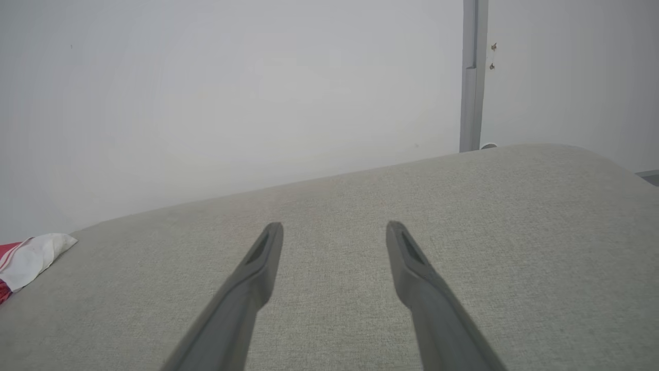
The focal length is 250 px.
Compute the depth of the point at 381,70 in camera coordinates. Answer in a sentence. The camera is 20.7 inches from the point at 381,70.
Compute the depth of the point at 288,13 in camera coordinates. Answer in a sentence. The camera is 18.8 inches from the point at 288,13.
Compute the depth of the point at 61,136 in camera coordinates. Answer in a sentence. The camera is 23.9 inches from the point at 61,136.
